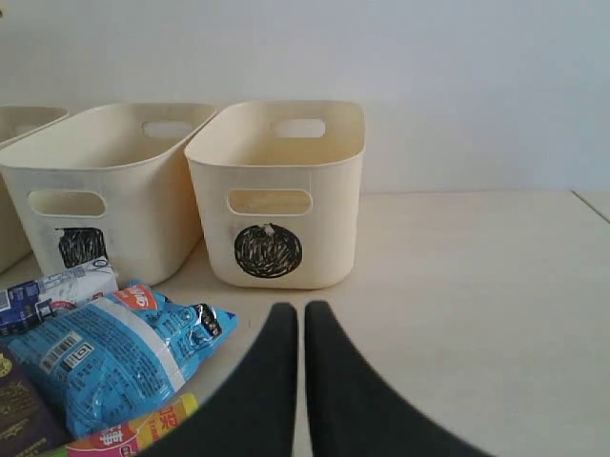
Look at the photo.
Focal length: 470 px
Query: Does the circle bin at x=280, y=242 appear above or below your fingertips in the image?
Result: Above.
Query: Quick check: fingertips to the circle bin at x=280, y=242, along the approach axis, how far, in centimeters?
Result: Around 31.3 centimeters.
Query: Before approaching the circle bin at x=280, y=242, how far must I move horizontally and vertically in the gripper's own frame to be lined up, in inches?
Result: Left by 0.7 inches, then down by 4.6 inches.
